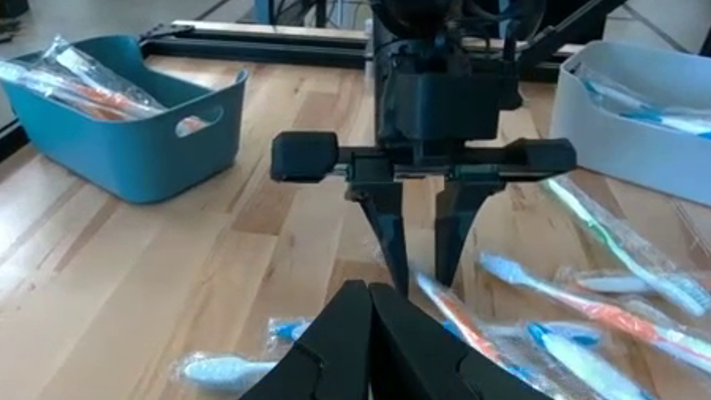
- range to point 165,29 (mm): 745
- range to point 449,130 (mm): 266
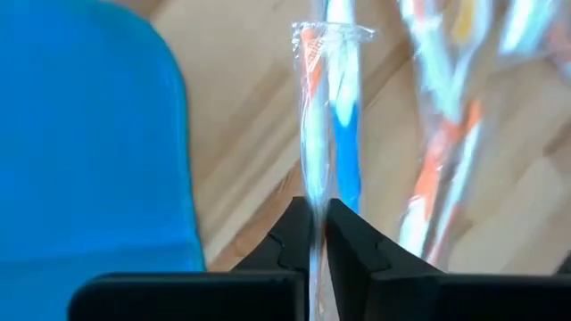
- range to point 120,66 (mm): 113
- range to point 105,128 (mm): 115
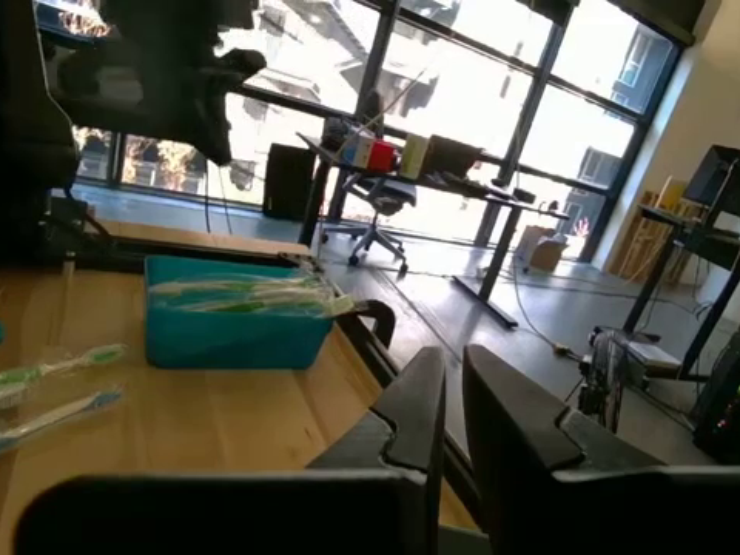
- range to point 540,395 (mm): 77
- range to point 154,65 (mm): 403
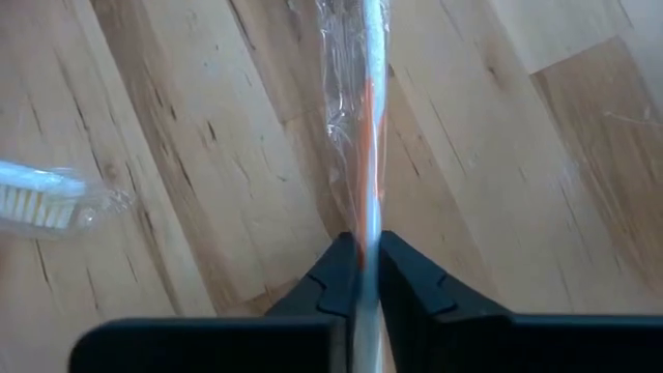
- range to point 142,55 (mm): 113
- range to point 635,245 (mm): 112
